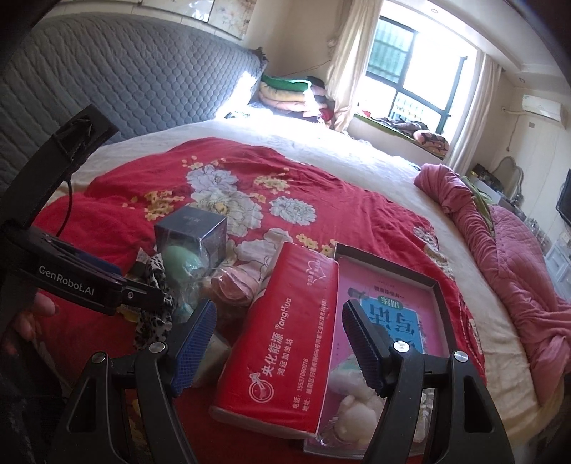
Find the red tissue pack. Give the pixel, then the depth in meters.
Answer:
[292, 332], 0.156 meters

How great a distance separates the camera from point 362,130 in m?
2.46

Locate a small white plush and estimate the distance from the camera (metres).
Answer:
[357,414], 0.140 metres

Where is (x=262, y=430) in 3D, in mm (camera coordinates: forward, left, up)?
(104, 12, -120)

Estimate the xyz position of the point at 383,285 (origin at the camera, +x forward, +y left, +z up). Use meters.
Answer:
(0.340, -0.173, -0.069)

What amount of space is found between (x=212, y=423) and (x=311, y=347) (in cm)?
12.3

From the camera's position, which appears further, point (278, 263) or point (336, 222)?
point (336, 222)

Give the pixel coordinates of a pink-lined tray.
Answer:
(389,300)

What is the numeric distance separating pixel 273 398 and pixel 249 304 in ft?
0.31

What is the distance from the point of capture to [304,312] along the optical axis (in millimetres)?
173

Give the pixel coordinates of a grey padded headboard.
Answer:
[107, 89]

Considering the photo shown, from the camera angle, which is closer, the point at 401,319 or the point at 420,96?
the point at 401,319

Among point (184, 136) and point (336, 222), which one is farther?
point (184, 136)

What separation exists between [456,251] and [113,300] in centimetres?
80.9

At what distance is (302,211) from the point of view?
47.5 centimetres

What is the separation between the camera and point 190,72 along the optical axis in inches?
30.78

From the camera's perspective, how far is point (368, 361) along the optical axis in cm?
7.6

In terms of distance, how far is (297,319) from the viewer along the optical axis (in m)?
0.17

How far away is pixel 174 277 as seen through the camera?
0.665ft

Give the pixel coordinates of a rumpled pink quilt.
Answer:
(499, 257)

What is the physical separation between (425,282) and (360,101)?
3.48m

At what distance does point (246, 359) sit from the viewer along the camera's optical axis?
0.13 metres
